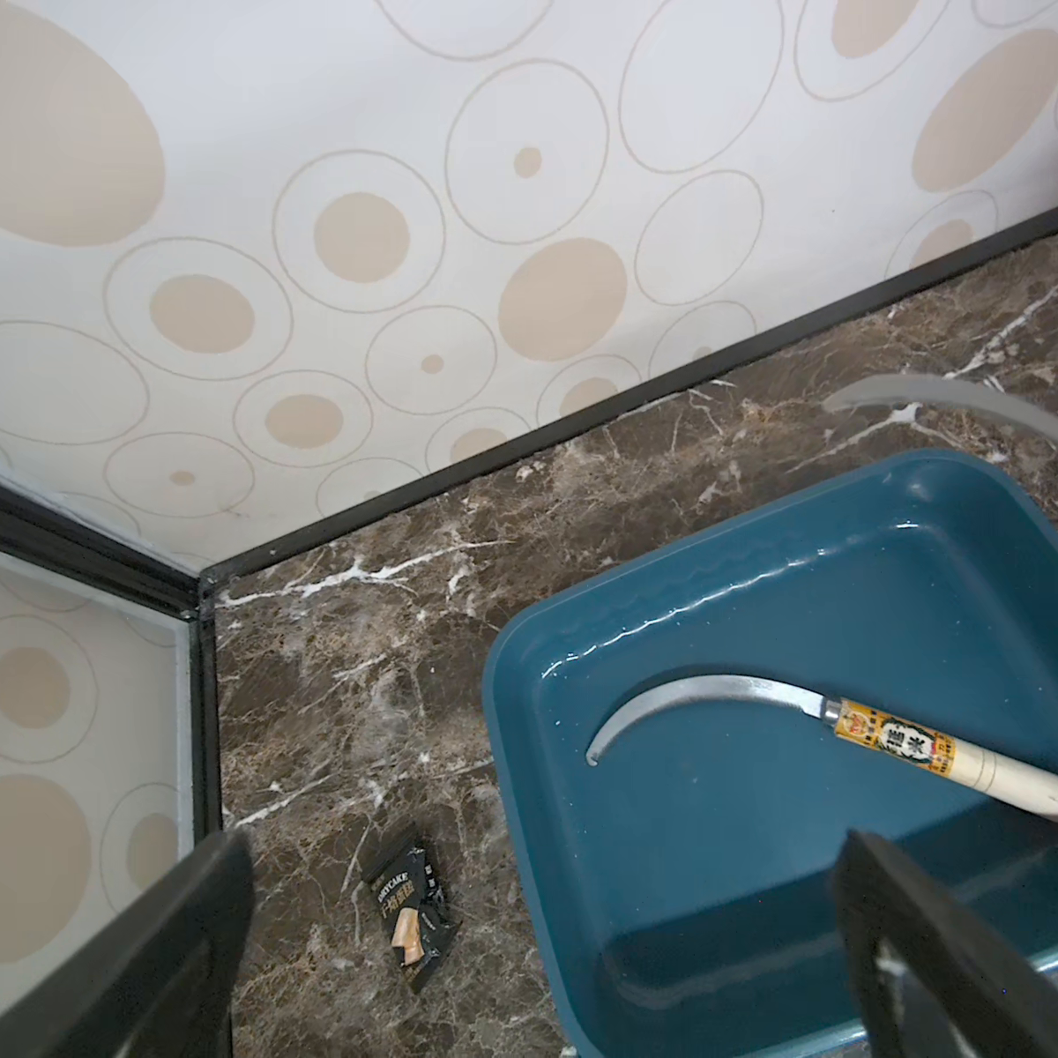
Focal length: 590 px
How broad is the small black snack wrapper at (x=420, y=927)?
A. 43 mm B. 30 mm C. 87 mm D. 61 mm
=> A
